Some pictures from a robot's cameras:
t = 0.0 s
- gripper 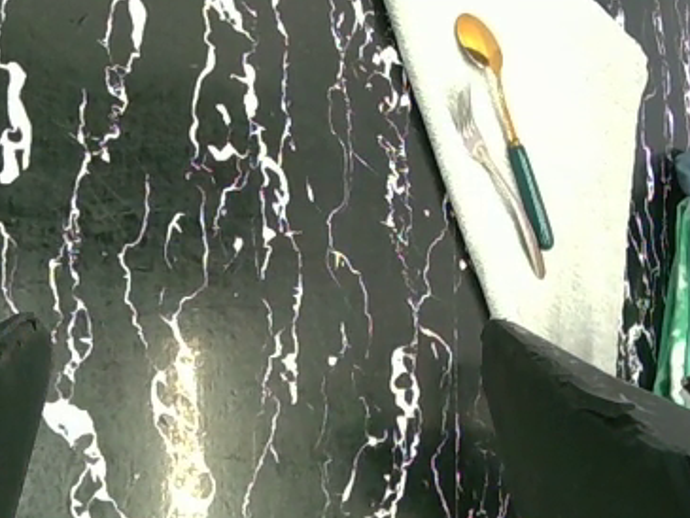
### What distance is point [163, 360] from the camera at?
0.344 meters

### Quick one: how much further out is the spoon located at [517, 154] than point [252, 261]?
0.167 meters

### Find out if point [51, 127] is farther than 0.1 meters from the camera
Yep

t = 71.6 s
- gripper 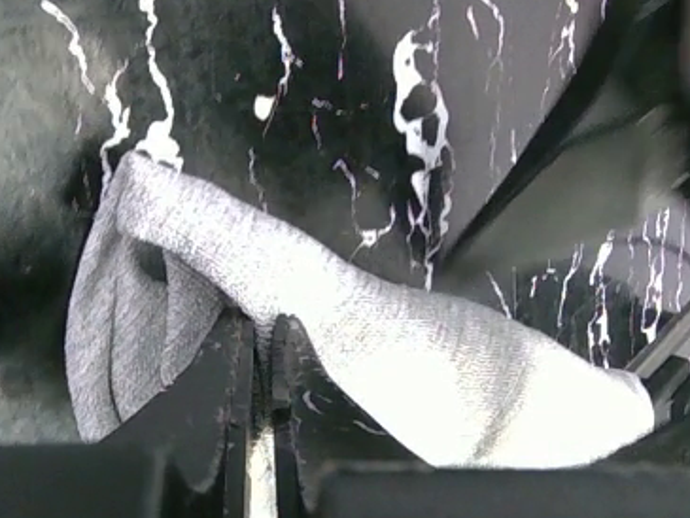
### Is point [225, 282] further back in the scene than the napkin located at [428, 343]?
Nope

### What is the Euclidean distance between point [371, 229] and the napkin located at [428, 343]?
0.039 meters

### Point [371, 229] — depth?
0.219 meters

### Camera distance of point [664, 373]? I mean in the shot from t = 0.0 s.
0.690 meters

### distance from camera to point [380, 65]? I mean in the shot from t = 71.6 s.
0.207 meters

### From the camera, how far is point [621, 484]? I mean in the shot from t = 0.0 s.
0.095 meters

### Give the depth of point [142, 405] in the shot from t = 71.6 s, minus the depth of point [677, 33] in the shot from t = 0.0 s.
-0.708 meters

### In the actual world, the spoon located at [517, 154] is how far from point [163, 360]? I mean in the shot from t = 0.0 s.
0.321 meters

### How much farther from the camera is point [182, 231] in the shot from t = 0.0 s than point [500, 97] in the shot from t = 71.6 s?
0.100 meters

